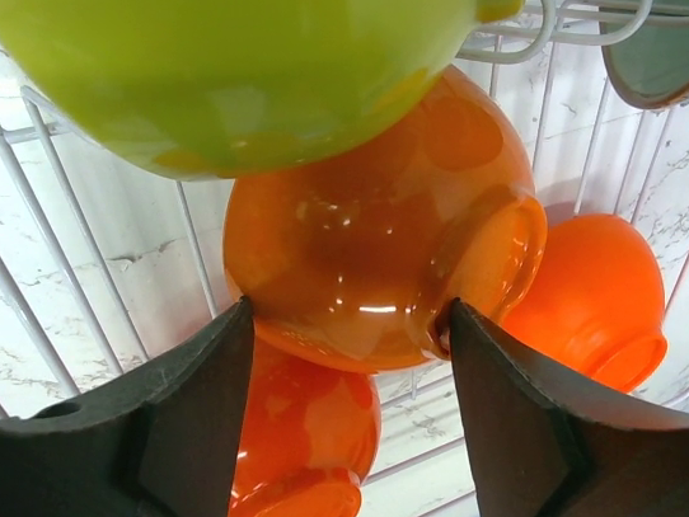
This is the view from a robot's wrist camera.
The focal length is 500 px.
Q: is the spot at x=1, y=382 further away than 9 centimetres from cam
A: Yes.
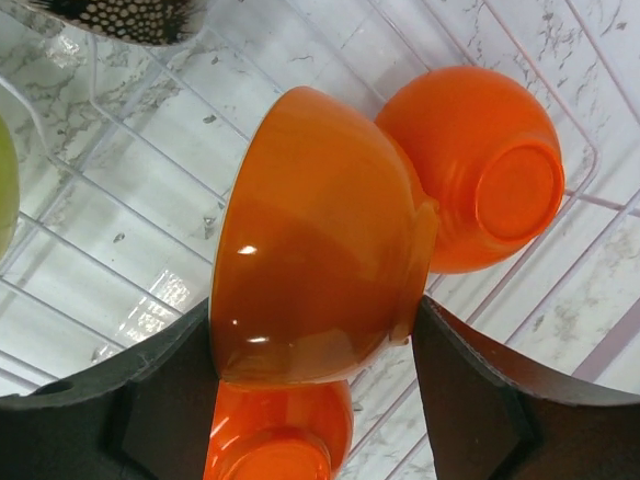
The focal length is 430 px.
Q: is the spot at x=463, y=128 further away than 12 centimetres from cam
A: Yes.
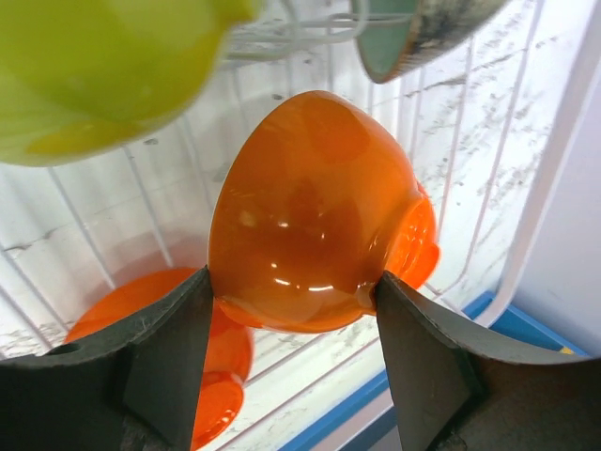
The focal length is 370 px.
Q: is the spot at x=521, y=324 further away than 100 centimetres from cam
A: No.
